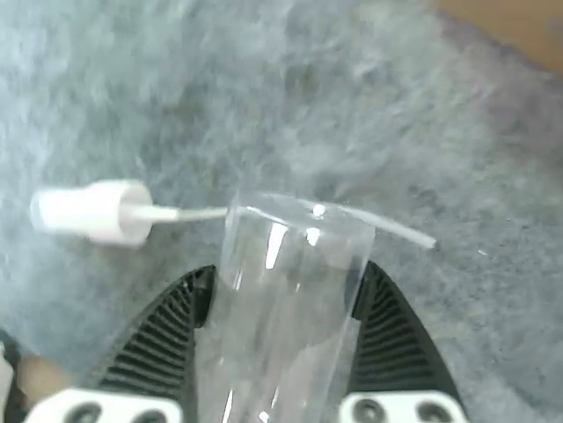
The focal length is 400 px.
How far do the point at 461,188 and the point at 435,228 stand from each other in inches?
0.68

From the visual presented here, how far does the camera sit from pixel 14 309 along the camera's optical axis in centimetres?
17.4

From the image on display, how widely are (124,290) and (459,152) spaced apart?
144 mm

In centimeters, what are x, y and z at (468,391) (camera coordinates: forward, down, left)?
(15.3, 6.9, -6.9)

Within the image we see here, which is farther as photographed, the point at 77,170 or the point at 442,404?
the point at 77,170

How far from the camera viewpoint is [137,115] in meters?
0.160

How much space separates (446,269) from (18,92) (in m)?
0.186

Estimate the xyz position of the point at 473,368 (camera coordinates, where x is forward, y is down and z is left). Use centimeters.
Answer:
(15.2, 6.0, -7.0)

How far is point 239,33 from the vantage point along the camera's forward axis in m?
0.149

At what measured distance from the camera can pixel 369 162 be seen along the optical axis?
0.149 meters

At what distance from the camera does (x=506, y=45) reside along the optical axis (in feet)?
0.455

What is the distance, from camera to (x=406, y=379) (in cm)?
8.6

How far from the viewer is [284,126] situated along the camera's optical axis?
151mm

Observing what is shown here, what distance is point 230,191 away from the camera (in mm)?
156

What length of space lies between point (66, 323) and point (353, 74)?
6.20 inches

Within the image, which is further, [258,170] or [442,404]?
[258,170]

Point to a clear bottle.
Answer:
(290,256)
